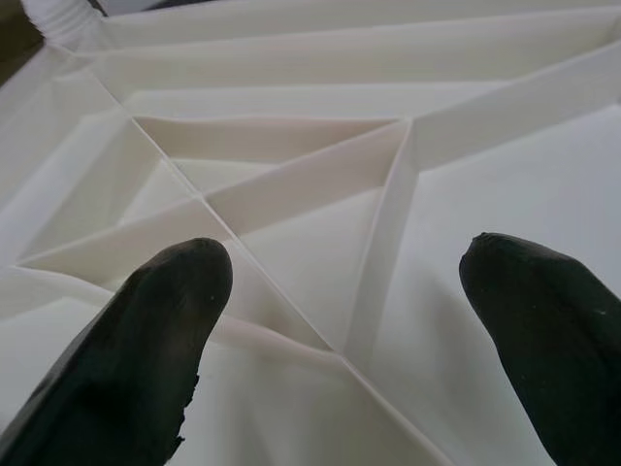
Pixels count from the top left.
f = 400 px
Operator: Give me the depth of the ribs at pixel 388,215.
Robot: 149 millimetres
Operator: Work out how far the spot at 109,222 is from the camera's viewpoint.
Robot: 215 millimetres
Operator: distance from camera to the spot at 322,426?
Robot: 123 millimetres
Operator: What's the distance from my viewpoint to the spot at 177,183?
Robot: 223 millimetres
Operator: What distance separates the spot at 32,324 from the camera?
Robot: 173 millimetres
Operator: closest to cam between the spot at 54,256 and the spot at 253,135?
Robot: The spot at 54,256
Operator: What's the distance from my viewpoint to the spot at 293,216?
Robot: 177 millimetres
